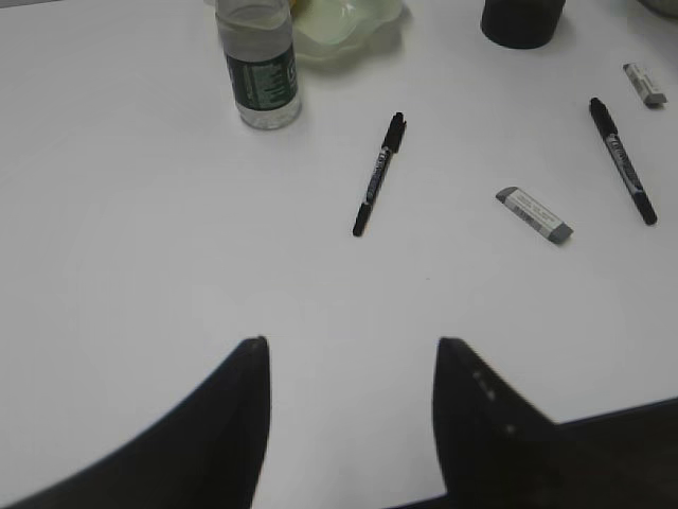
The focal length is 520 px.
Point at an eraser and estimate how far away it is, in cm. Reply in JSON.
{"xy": [521, 204], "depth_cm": 42.2}
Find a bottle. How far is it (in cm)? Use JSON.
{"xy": [255, 27], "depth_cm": 40.5}
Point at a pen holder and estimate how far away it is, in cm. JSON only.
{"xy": [514, 23], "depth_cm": 53.1}
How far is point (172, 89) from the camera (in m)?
0.524
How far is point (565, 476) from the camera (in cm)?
6.8
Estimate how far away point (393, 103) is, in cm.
50.7
